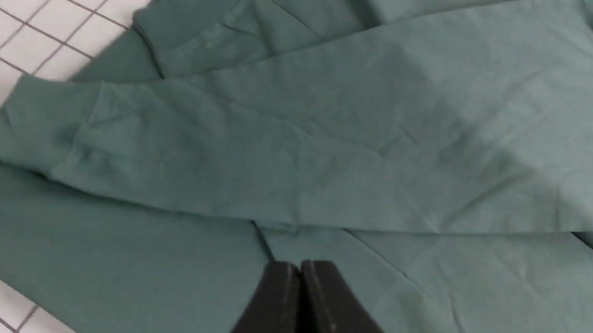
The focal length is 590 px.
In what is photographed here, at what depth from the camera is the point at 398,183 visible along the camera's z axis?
0.411 metres

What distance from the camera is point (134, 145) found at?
448 mm

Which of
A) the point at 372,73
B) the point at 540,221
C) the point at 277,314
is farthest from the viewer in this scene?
the point at 372,73

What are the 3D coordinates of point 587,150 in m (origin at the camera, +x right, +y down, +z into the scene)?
(0.198, -0.011, 0.412)

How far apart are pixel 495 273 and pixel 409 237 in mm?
56

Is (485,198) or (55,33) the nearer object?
(485,198)

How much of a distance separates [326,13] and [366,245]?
7.82 inches

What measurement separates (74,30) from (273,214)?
0.253 meters

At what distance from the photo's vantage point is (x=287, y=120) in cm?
44.3

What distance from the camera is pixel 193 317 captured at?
385 millimetres

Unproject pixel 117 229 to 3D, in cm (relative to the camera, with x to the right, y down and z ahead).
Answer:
(-12.6, 4.4, 41.9)

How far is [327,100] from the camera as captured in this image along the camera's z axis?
446mm

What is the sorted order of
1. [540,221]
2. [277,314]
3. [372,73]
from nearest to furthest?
[277,314] → [540,221] → [372,73]

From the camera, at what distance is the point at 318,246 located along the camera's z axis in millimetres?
397

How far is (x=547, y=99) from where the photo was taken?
1.414ft

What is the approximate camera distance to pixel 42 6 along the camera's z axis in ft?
1.729

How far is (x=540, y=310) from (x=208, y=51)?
304 mm

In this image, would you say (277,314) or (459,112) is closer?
(277,314)

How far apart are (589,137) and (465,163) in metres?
0.087

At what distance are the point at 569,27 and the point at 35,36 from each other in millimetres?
437

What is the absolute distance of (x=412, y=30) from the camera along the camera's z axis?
0.460m

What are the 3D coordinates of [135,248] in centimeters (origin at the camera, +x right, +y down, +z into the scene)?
(-11.1, 5.7, 41.1)

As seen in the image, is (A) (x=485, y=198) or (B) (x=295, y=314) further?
(A) (x=485, y=198)
